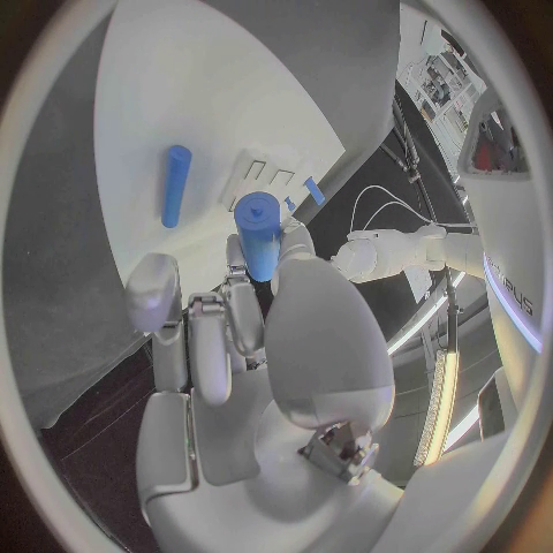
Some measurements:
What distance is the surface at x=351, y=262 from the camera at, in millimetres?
Roughly 334 millimetres from the viewpoint.
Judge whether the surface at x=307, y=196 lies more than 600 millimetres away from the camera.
No.
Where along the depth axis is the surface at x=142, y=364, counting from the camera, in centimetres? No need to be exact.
Looks like 58 centimetres.
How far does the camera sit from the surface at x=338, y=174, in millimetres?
378 millimetres, roughly.
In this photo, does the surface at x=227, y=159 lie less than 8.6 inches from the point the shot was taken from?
Yes.
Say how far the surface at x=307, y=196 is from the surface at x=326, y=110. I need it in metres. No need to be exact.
Roughly 0.23 metres.
